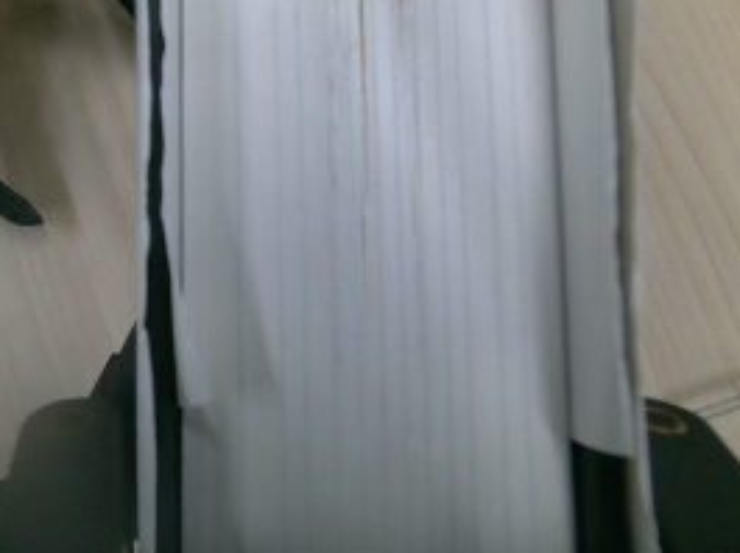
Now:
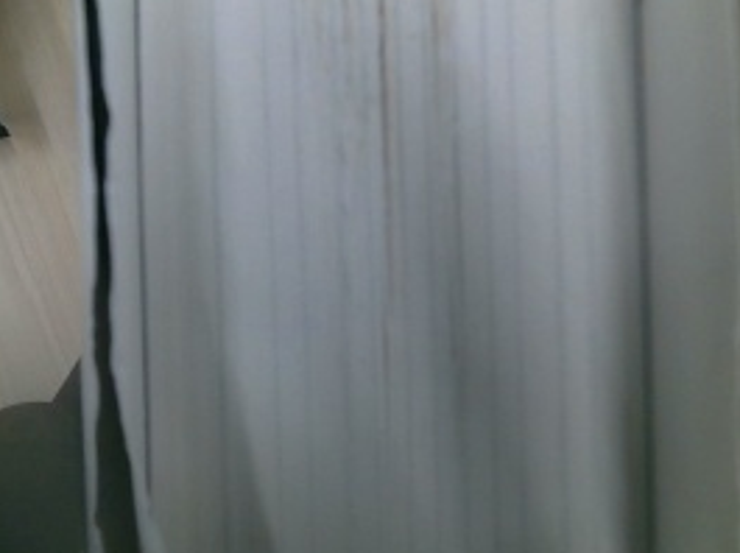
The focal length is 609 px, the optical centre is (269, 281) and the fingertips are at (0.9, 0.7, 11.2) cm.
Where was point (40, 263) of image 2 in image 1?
[67, 337]
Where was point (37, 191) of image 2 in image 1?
[67, 272]
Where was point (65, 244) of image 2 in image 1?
[91, 320]
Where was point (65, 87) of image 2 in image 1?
[96, 175]
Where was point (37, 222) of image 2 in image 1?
[66, 299]
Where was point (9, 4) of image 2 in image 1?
[45, 98]
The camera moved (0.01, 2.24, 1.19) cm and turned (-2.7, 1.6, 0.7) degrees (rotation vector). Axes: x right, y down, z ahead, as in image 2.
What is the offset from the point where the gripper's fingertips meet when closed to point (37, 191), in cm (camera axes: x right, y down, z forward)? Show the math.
Match in image 1: (67, 272)
Lens distortion: small
With the camera's turn undone = (67, 272) rotated by (2.7, -1.6, -0.7) degrees = (47, 246)
Parallax in y = 246 - 191 = 55 px
Pixels from centre = 246 - 281 = -35 px
Depth = (focal length * move down - pixels from centre * move ahead) / parallax = (609 * 2.24 - (-35) * 1.19) / 55 = (1364.16 - (-41.65)) / 55 = 1405.81 / 55 = 25.6 cm
Right of the camera = (x - centre x) * depth / focal length = (37 - 269) * 25.6 / 609 = -9.8 cm
Down from the camera = (y - centre y) * depth / focal length = (191 - 281) * 25.6 / 609 = -3.8 cm
From the fingertips = (right, down, depth) - fingertips = (-9.8, -3.8, 25.6) - (0.9, 0.7, 11.2) = (-10.7, -4.5, 14.4) cm
Would the fingertips close on that exact spot? no
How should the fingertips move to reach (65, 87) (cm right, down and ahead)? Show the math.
Match in image 1: (96, 175)
Lens distortion: small
With the camera's turn undone = (96, 175) rotated by (2.7, -1.6, -0.7) degrees = (74, 146)
Parallax in y = 146 - 87 = 59 px
Pixels from centre = 146 - 281 = -135 px
Depth = (focal length * move down - pixels from centre * move ahead) / parallax = (609 * 2.24 - (-135) * 1.19) / 59 = (1364.16 - (-160.65)) / 59 = 1524.81 / 59 = 25.8 cm
Right of the camera = (x - centre x) * depth / focal length = (65 - 269) * 25.8 / 609 = -8.6 cm
Down from the camera = (y - centre y) * depth / focal length = (87 - 281) * 25.8 / 609 = -8.2 cm
From the fingertips = (right, down, depth) - fingertips = (-8.6, -8.2, 25.8) - (0.9, 0.7, 11.2) = (-9.5, -8.9, 14.6) cm
Would the fingertips close on that exact spot? no
